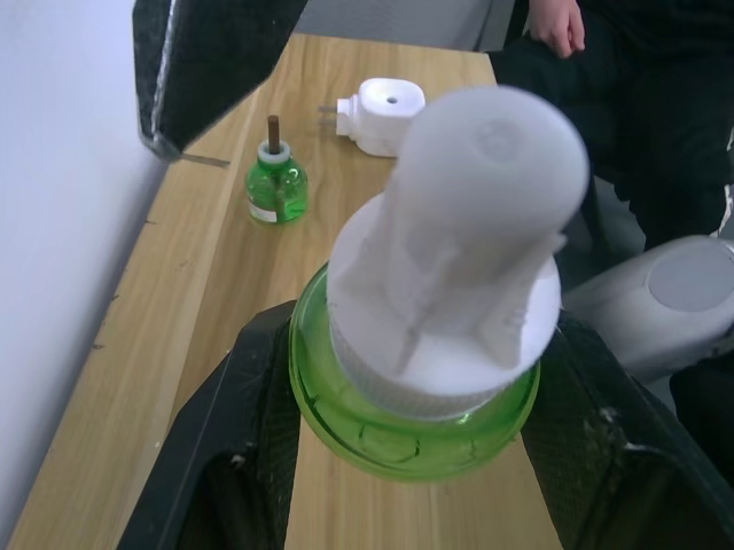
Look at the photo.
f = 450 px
To pick up the old bottle at (274, 188), how wide is it across in cm? No need to be exact. Answer in a sentence.
=> Side to side, the width of the old bottle at (274, 188) is about 4 centimetres.
Report the depth value at the heater at (382, 114). (Unit: cm) No need to be exact. Answer in a sentence.
=> The distance from the camera to the heater at (382, 114) is 35 centimetres.
